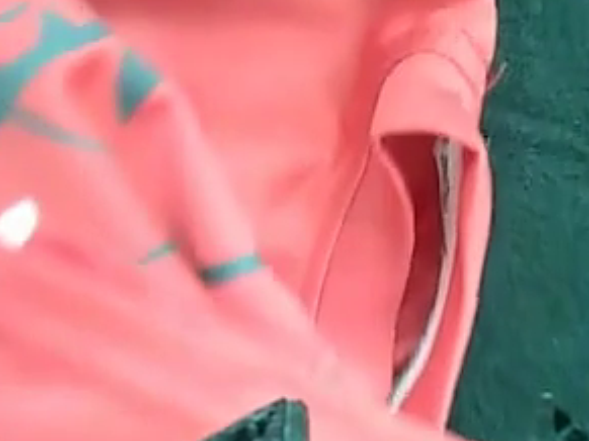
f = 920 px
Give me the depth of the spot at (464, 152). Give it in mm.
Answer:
Roughly 194 millimeters.
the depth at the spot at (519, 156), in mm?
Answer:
Roughly 211 millimeters.
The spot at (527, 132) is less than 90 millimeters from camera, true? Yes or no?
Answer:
No.
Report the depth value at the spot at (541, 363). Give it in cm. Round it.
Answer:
Roughly 21 centimeters.
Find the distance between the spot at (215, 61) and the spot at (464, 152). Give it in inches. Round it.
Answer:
Roughly 2 inches.
